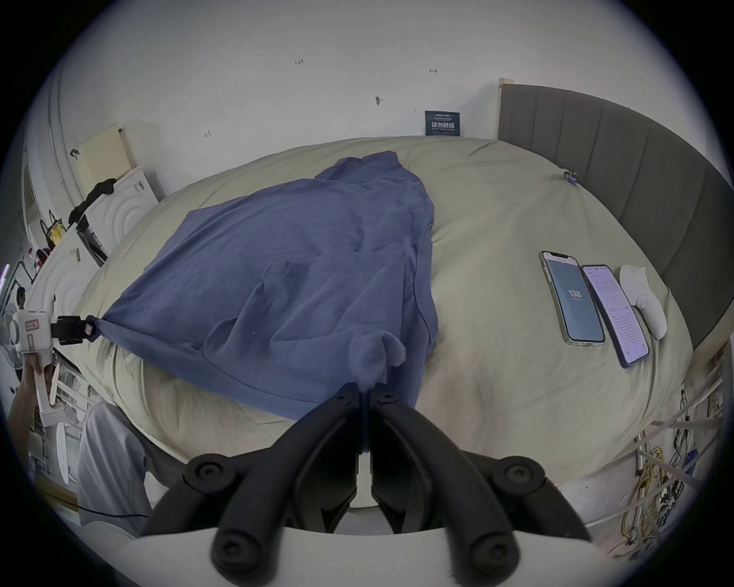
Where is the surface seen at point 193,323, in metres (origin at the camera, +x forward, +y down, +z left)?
(0.211, 0.036, 0.215)

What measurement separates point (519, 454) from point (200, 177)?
1.772 m

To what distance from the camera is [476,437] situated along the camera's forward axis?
135 mm

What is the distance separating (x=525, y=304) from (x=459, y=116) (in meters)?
1.097

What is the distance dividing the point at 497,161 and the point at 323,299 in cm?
60.2

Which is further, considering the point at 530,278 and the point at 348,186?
the point at 348,186

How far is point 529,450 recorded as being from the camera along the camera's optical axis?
11.4 centimetres

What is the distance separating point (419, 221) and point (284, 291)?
0.654ft

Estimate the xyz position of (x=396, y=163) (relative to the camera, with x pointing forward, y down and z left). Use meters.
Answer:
(0.434, -0.295, -0.067)

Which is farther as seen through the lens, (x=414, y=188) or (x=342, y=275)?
(x=414, y=188)

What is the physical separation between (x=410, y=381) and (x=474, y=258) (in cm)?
18.0

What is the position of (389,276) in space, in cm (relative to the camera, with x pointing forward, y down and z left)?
(21.7, -1.7, -2.3)

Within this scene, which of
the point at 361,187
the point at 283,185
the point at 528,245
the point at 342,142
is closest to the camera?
the point at 528,245

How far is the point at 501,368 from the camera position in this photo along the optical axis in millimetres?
167

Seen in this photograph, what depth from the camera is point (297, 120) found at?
0.833 m

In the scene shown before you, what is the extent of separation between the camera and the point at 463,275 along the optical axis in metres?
0.238

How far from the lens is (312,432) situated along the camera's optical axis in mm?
65

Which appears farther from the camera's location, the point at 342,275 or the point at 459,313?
the point at 342,275

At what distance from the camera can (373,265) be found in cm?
23.4

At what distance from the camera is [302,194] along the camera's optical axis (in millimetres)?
387

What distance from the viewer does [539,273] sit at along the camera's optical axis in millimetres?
225

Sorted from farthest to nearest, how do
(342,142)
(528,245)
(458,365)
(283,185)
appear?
(342,142) → (283,185) → (528,245) → (458,365)

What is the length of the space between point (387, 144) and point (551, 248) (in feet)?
2.183
